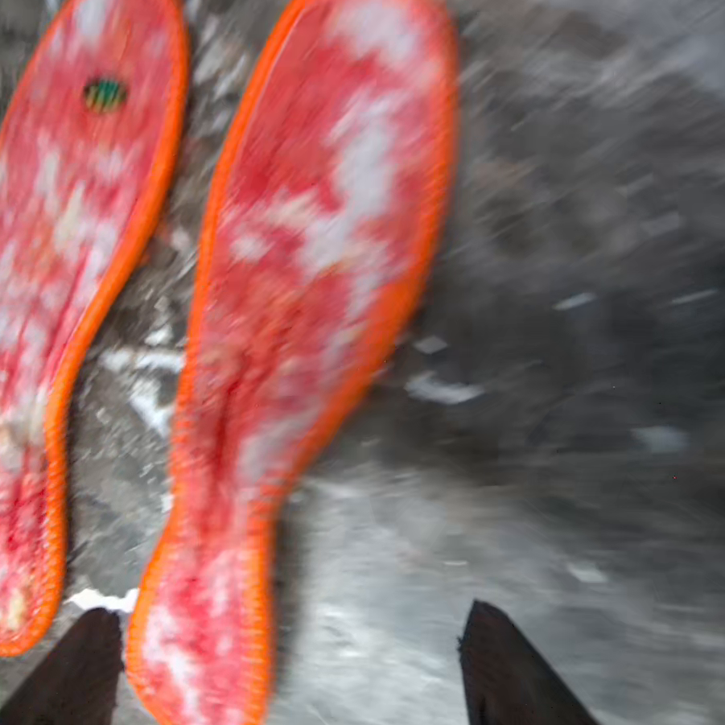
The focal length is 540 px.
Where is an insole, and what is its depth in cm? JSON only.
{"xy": [331, 179], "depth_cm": 17.0}
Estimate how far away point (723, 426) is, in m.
0.144
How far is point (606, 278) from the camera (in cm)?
15.4
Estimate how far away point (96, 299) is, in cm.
18.3
